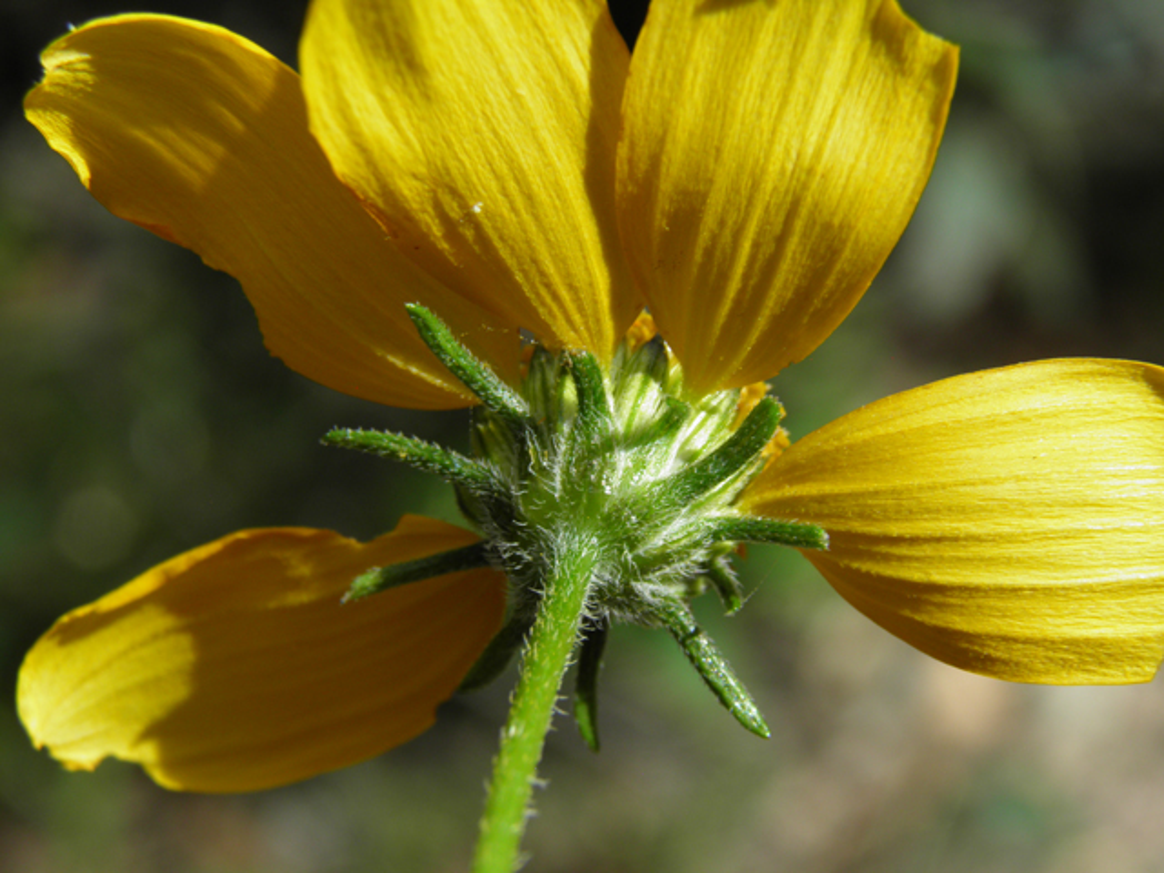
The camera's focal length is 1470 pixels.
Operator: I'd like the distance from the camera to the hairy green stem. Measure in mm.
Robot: around 38 mm
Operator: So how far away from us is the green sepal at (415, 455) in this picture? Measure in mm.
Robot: around 43 mm
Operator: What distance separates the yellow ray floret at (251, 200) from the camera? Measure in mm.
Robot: around 42 mm
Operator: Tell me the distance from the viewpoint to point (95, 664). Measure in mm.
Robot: around 47 mm
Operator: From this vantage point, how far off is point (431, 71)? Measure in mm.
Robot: around 38 mm
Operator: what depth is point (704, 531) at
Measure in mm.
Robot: around 44 mm
